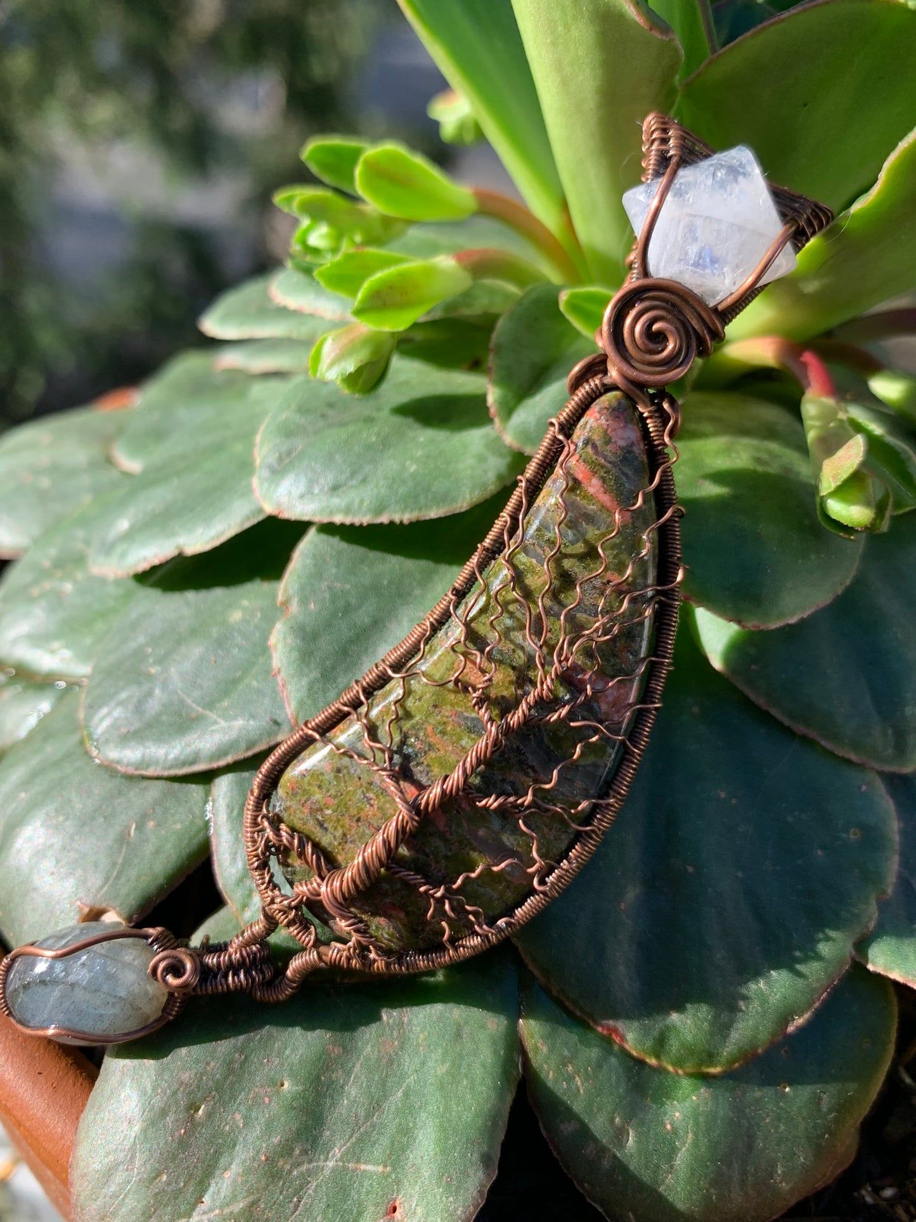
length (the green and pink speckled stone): 4.9cm
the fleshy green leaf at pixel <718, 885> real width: 3.3cm
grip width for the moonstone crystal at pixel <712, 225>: 1.2cm
